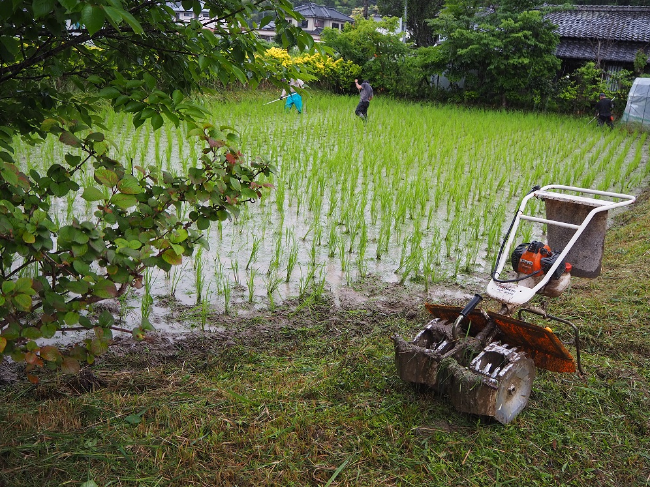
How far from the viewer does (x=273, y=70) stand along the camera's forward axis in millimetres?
2273

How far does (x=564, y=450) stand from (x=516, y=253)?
2.83 ft

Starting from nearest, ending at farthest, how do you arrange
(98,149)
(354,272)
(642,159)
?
1. (98,149)
2. (354,272)
3. (642,159)

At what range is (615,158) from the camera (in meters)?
9.40

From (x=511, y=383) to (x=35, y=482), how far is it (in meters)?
1.73

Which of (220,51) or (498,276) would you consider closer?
(220,51)

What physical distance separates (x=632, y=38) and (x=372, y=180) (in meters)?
14.7

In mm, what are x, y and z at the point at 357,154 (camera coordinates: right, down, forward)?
(419, -1153, 7549)

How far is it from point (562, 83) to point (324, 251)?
1466 cm

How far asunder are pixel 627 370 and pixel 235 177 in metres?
2.11

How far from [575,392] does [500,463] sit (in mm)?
696

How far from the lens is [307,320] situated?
328 centimetres

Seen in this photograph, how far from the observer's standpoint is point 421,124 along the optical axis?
1080 centimetres

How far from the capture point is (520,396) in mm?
2417

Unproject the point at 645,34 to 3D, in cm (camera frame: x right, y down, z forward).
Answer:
(948, -617, 1725)

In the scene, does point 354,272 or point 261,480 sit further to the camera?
point 354,272

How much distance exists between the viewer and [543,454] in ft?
7.25

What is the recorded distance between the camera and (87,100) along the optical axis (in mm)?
1997

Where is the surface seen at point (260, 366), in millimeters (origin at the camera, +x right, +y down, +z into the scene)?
(-306, 577, 2727)

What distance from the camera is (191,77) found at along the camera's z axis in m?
2.09

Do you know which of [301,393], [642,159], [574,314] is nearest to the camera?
[301,393]

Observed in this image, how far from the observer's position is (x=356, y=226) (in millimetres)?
4772

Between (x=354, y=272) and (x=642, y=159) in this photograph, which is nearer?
(x=354, y=272)
